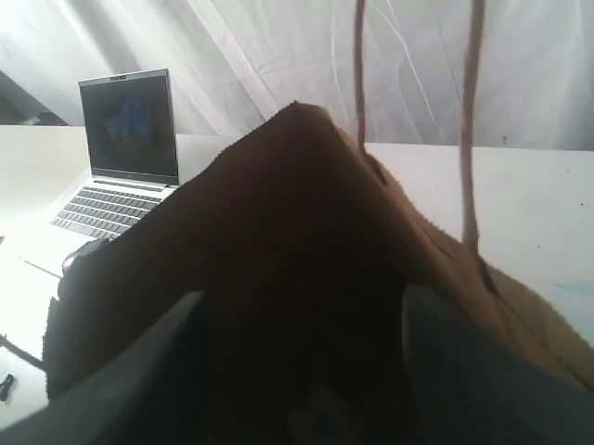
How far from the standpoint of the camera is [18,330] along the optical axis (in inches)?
26.33

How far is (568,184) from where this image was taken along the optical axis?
0.448 m

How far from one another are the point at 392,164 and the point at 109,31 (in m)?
0.800

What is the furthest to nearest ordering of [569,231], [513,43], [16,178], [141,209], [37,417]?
[16,178] → [141,209] → [513,43] → [569,231] → [37,417]

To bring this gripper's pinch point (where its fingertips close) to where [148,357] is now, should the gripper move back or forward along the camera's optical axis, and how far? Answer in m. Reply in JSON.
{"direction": "back", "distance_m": 0.041}

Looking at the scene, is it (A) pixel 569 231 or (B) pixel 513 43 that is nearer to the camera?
(A) pixel 569 231

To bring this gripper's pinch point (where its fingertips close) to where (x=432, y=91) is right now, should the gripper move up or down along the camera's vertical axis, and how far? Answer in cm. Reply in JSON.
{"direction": "up", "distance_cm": 20.1}

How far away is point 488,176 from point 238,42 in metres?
0.550

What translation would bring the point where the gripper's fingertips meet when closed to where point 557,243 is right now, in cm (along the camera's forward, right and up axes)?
(28.9, 23.2, -0.5)

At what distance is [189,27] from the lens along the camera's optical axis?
0.900 metres

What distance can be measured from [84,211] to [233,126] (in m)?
0.401

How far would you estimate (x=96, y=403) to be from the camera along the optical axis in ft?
0.212

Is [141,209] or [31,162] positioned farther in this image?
[31,162]

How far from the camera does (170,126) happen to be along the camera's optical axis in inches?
29.69

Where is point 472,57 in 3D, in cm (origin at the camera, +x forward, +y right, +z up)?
(62.0, 23.7, 19.3)

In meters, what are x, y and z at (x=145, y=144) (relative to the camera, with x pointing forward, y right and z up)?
(0.802, -0.264, 0.101)

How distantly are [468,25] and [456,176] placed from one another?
209 millimetres

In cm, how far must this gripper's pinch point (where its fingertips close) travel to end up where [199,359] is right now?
2.6

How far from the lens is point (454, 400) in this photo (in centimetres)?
7.2

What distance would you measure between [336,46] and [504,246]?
17.33 inches

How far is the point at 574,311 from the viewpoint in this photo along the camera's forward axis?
0.365 meters

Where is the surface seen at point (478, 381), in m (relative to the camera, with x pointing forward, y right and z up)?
(0.076, 0.030, -0.030)

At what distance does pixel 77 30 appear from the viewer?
110.5 cm

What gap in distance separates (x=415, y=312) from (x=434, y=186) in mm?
453

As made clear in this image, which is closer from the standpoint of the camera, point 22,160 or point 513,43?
point 513,43

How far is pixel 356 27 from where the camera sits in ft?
2.283

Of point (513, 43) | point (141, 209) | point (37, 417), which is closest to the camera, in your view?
point (37, 417)
